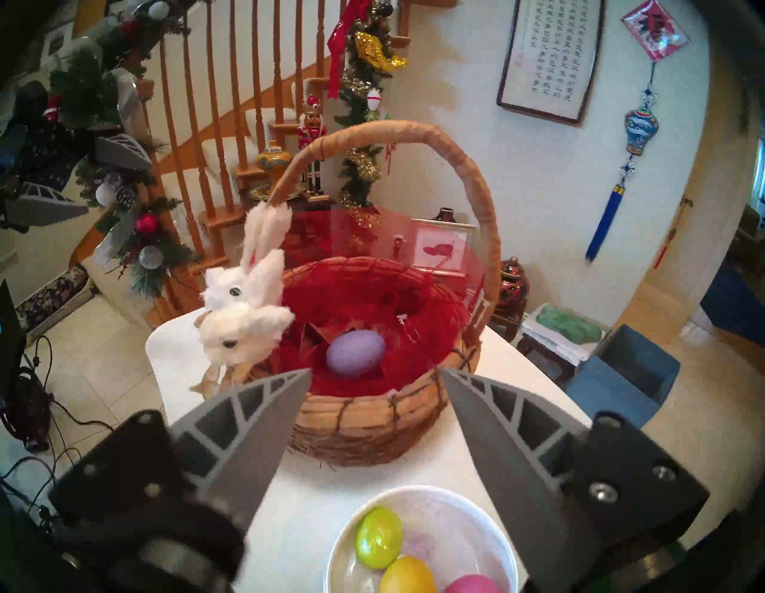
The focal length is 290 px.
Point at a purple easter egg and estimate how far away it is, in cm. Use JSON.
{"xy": [355, 354], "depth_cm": 24.2}
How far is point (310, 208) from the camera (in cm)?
112.2
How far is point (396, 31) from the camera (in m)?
1.088
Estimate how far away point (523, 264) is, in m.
1.420
